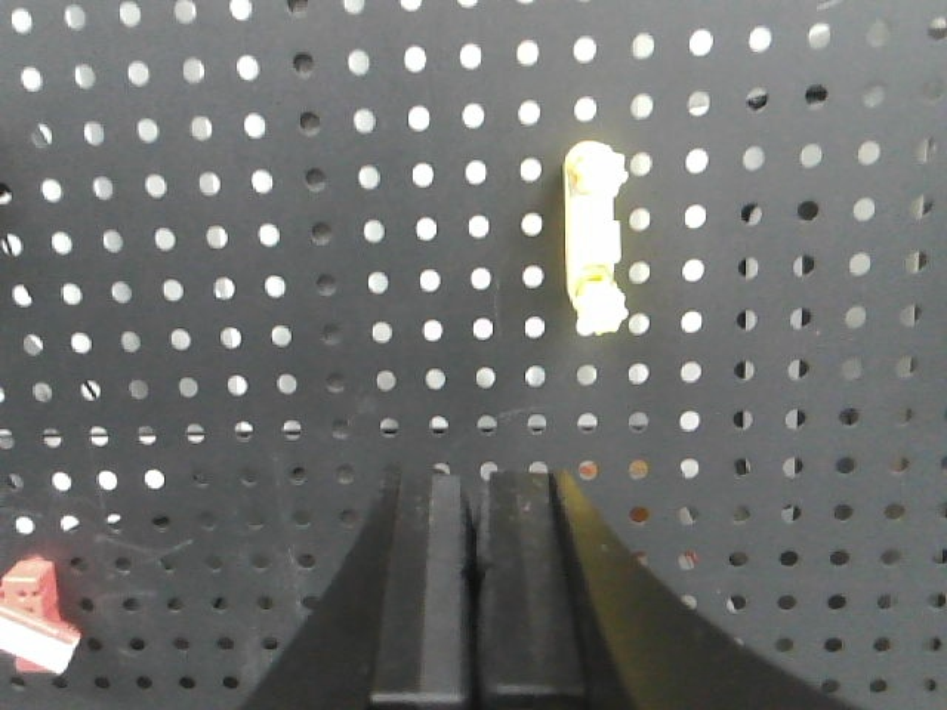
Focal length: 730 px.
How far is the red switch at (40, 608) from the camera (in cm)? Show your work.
True span ≈ 3.6 cm
Opposite edges: (40, 558), (40, 670)
Span in pixels = 670 − 558 = 112 px
Depth = focal length × true span ÷ span in pixels = 730 × 3.6 ÷ 112 = 23.5 cm
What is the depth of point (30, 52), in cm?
21.7
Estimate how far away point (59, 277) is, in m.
0.231
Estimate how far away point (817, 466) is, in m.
0.233
